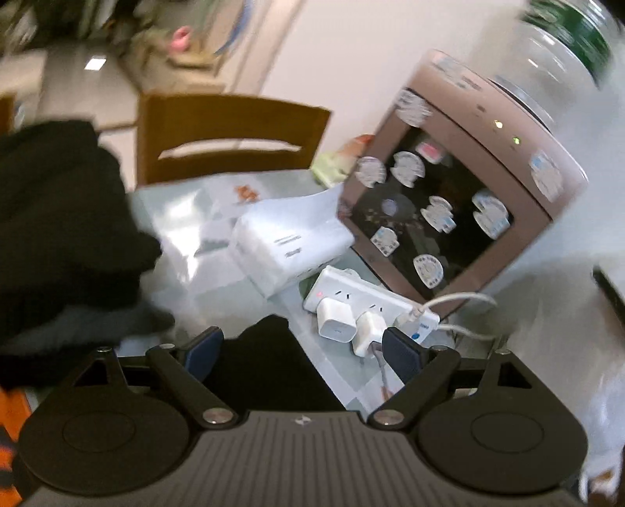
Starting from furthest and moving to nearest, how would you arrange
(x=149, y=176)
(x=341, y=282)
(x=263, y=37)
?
(x=263, y=37) > (x=149, y=176) > (x=341, y=282)

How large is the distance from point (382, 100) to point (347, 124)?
112 millimetres

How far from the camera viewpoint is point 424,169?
0.361 m

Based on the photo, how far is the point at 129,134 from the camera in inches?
65.17

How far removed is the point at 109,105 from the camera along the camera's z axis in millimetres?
1825

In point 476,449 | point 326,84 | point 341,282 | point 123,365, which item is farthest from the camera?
point 326,84

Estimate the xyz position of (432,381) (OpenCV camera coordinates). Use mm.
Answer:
(35, 32, 69)

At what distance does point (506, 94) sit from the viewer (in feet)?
0.826

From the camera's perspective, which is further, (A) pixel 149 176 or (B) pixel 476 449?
(A) pixel 149 176

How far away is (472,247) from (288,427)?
1.242ft

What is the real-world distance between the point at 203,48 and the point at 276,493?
3114mm

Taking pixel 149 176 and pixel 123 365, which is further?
pixel 149 176

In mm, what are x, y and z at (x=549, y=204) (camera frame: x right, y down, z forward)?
(300, -71, 257)

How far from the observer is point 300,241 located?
0.343 meters

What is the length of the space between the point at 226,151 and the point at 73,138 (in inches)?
11.91

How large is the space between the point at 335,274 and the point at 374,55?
551mm

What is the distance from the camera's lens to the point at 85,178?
8.77 inches

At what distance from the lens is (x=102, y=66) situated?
230.4 centimetres

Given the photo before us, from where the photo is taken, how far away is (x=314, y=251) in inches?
13.78

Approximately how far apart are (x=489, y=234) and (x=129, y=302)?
412 mm

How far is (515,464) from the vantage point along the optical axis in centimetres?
3.4

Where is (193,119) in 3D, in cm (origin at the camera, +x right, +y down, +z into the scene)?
(-18.1, -23.4, 40.9)

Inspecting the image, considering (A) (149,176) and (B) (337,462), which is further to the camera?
(A) (149,176)
